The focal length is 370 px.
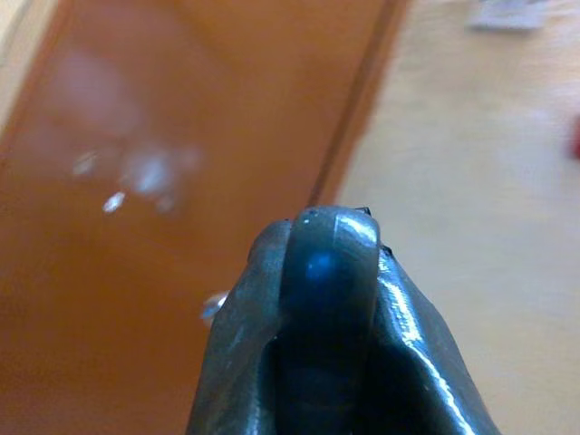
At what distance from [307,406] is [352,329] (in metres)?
0.014

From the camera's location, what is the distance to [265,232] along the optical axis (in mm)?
85

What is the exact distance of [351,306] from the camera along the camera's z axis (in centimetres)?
5.7

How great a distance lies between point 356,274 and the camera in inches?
2.30

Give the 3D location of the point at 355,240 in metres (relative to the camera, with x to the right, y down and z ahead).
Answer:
(0.010, 0.005, 0.061)

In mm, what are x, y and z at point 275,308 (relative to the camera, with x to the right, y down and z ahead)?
(-3, 16, 60)

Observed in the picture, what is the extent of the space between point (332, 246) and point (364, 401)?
26 millimetres

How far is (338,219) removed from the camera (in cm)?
6.3

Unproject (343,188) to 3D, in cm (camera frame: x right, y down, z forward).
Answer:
(9.1, -4.2, 67.8)

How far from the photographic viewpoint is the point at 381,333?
59 millimetres

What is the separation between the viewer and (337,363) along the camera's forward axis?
5.8 centimetres

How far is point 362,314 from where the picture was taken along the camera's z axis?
0.190 ft

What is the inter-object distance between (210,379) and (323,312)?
2.1 cm

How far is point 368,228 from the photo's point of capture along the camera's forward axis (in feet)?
0.211

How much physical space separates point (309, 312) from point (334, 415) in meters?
0.017

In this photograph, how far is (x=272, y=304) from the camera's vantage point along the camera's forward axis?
0.061m
